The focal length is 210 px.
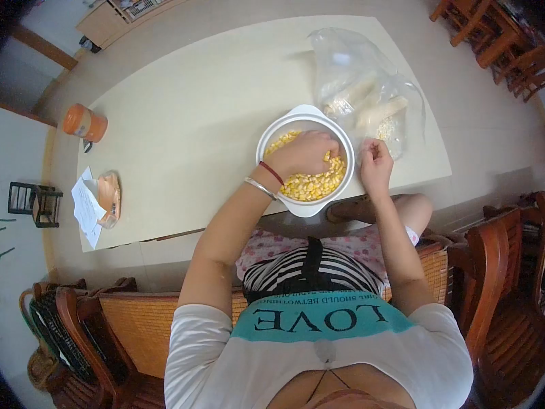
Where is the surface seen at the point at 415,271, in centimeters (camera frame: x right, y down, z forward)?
(27.4, 12.6, 31.6)

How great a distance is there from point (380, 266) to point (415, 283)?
138 mm

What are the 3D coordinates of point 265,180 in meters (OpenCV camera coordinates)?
(-0.011, -0.038, 0.338)

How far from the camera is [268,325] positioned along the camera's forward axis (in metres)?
0.241

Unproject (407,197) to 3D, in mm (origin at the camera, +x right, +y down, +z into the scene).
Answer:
(405, -24, 534)

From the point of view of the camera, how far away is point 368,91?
38.3 centimetres

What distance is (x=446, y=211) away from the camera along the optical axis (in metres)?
0.864

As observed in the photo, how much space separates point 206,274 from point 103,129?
0.652 metres

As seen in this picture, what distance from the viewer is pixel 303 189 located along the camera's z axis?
1.206 feet

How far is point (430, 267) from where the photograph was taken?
0.535 metres

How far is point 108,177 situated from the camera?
1.433 ft

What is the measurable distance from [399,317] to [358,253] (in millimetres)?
267

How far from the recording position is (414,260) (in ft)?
1.057

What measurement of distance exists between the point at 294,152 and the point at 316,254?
7.68 inches

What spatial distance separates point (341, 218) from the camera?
34.83 inches

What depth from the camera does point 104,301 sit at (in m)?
0.692

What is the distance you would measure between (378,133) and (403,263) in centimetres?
29.1

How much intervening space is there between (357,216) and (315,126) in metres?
0.580
